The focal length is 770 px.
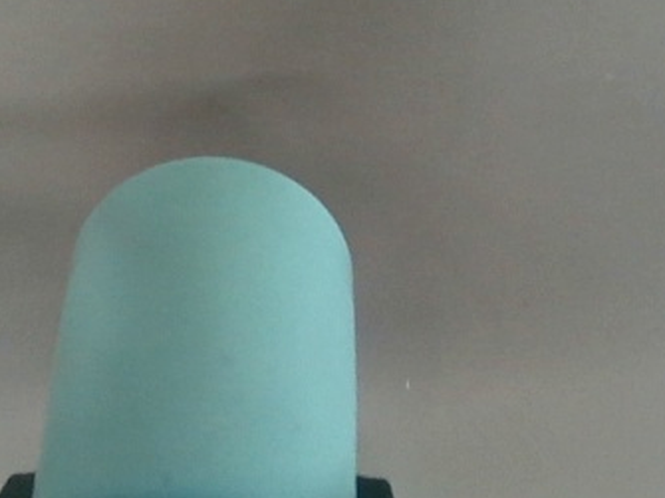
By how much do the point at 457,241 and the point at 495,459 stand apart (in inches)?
5.05

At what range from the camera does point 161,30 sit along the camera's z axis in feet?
0.754

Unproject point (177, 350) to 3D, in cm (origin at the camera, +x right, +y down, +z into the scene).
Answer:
(-2.7, 1.8, 13.4)

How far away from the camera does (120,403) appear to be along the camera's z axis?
0.416 feet

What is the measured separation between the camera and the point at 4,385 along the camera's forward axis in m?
0.314

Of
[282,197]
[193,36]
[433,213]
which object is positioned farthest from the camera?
[433,213]

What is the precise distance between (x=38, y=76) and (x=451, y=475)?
255 mm

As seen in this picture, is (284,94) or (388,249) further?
(388,249)

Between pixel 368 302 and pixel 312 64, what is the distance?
10.1cm

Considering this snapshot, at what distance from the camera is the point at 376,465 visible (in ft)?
1.179

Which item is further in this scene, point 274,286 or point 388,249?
point 388,249

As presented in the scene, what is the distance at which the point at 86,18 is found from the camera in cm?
22.5

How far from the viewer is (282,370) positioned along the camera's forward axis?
0.137 m

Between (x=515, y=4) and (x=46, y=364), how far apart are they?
0.223m

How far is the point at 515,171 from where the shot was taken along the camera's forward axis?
0.270 metres

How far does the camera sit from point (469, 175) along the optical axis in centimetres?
27.0

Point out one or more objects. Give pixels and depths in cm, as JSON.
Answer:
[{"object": "mint green cup", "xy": [195, 441], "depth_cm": 12.1}]

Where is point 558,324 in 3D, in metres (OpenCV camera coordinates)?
(0.088, 0.030, 0.314)
